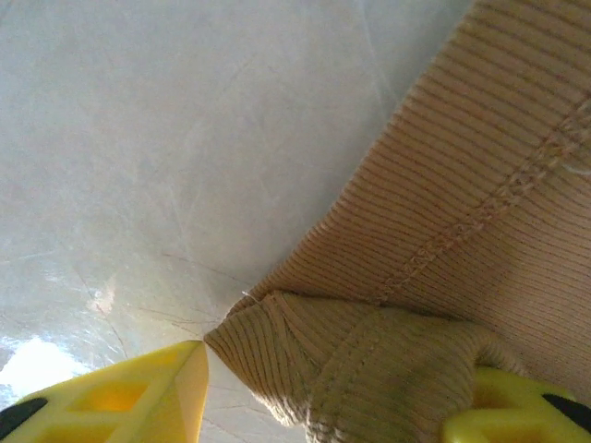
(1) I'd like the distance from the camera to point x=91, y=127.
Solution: Estimated at 6.9 cm.
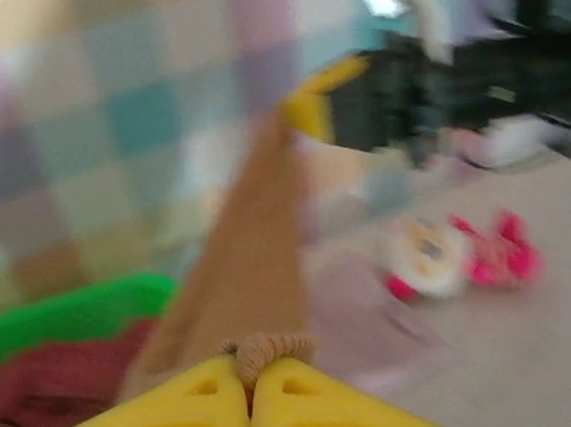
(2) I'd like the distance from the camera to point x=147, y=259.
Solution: Estimated at 81.2 cm.
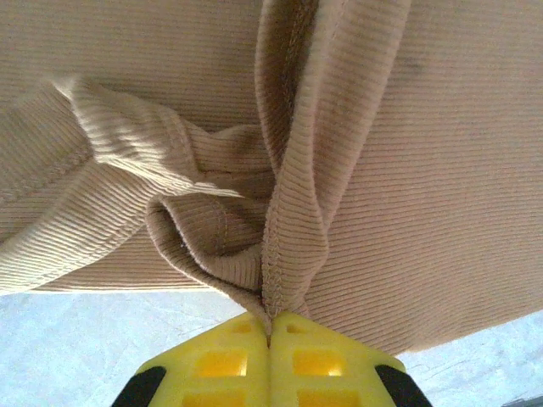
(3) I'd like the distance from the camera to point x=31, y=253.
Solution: Estimated at 9.8 cm.
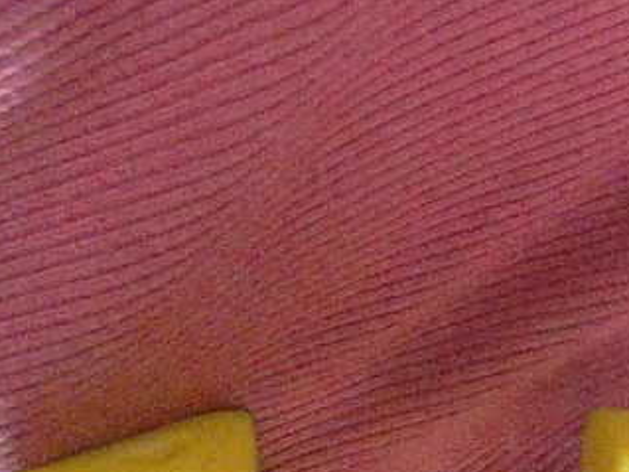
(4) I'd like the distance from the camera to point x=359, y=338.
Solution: Estimated at 8.8 cm.
